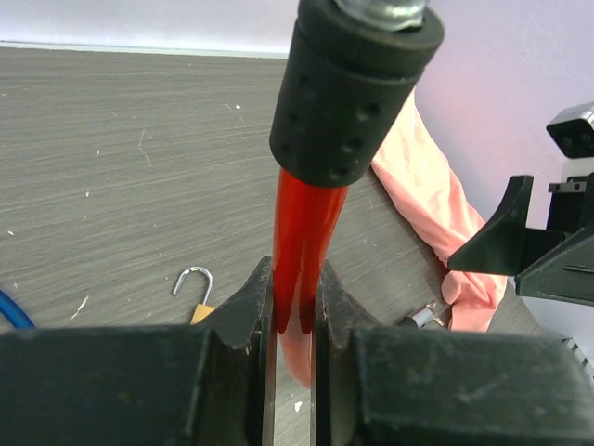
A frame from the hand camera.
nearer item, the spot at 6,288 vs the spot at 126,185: The spot at 6,288
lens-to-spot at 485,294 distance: 55 centimetres
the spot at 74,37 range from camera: 47 centimetres
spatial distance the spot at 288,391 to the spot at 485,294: 34 centimetres
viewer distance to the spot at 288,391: 39 centimetres
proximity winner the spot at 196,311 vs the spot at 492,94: The spot at 196,311
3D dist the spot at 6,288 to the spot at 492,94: 80 centimetres
